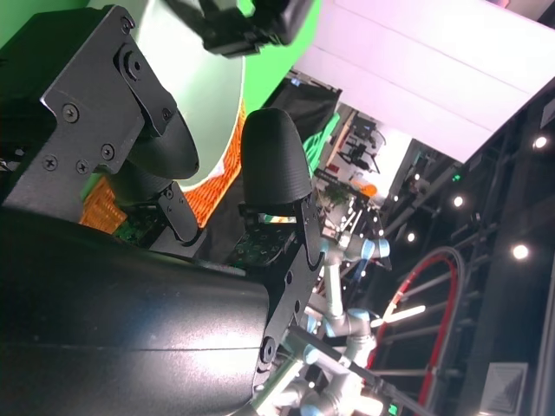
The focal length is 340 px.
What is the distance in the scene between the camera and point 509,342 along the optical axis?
274.4 centimetres

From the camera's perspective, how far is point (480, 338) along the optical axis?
9.990 ft

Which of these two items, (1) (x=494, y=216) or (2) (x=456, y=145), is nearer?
(2) (x=456, y=145)

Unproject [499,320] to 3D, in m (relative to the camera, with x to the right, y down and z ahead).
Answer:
(1.943, 1.012, 2.977)

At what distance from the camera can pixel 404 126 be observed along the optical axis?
8.962ft

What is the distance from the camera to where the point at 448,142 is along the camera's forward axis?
266.4cm

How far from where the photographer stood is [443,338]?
342.6 centimetres

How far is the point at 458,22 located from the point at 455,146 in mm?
935

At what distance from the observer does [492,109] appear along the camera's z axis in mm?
2346

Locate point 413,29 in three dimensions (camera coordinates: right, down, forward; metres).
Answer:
(0.876, -1.185, 2.224)

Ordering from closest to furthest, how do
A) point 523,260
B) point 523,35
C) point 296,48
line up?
point 296,48 < point 523,35 < point 523,260

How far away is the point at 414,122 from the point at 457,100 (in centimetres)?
35.5

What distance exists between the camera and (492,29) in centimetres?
202.7

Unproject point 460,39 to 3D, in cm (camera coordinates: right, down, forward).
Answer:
(115.0, -108.0, 213.8)

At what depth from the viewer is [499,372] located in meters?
2.65

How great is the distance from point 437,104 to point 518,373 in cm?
210.9

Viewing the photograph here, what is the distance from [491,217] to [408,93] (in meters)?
2.32

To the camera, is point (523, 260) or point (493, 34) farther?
point (523, 260)

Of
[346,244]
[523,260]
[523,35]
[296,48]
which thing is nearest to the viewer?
[296,48]

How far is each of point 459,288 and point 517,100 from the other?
2.17 m

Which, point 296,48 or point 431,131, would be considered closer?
point 296,48

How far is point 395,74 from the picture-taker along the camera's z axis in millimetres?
2479

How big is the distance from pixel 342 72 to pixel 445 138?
97.1 cm
